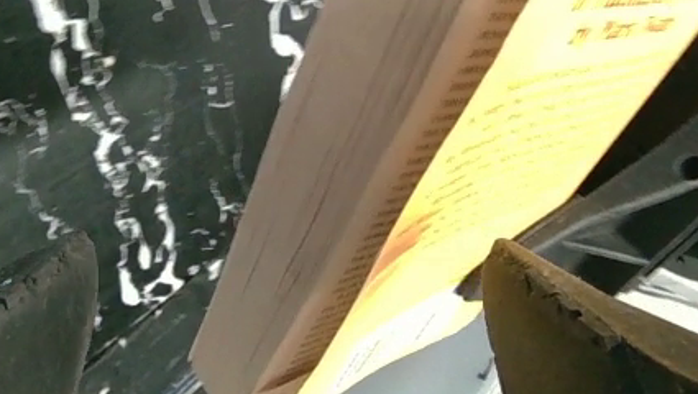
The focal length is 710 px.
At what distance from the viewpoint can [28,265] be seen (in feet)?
0.376

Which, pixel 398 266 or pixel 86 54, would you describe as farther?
pixel 86 54

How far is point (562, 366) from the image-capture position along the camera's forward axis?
0.106 m

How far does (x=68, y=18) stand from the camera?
0.295 metres

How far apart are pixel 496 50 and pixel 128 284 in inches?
11.76

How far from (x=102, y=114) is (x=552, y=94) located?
0.777ft

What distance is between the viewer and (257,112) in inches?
16.58

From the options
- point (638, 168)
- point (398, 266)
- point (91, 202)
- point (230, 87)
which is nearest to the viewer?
point (398, 266)

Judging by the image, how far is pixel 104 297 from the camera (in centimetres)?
36.1

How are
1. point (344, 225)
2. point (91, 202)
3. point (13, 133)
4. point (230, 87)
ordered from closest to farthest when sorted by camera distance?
point (344, 225) < point (13, 133) < point (91, 202) < point (230, 87)

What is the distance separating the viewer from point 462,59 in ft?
0.384

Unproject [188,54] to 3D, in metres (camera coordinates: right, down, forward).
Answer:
(-0.084, -0.074, 0.360)

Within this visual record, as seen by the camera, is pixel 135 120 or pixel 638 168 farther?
pixel 135 120

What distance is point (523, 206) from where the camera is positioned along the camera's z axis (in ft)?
0.652

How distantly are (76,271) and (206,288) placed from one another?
0.302 m

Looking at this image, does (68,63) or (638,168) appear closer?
(638,168)

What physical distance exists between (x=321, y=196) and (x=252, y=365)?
0.178ft

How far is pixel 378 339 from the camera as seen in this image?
0.197m

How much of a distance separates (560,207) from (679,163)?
0.041 m

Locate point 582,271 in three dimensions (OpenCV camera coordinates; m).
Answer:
(0.080, 0.025, 0.253)

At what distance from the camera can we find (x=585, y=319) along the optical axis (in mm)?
98

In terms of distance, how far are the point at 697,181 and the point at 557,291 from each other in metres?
0.142

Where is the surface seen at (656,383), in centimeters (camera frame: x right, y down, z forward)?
(3.3, 2.0, 7.9)
